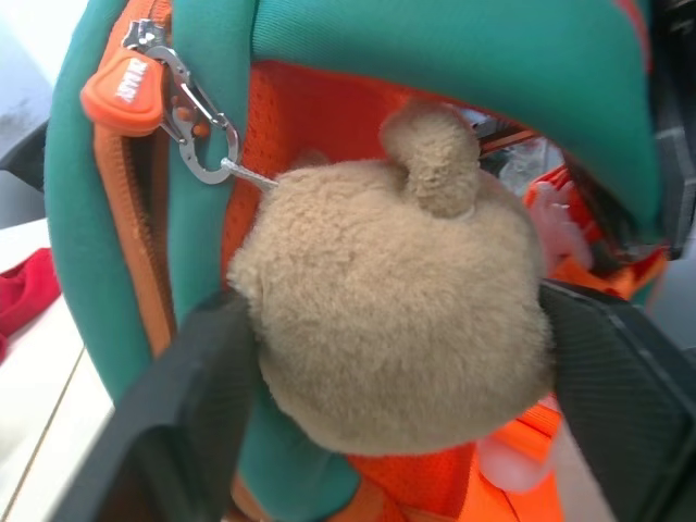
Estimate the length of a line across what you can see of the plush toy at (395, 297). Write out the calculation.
Real size ≈ 6.5 cm
Edge pixels: (261, 371), (532, 224)
Apparent size = √((532 − 261)² + (371 − 224)²) = 308 px
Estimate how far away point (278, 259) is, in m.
0.082
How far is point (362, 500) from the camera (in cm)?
13.4
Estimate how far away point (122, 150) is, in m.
0.086
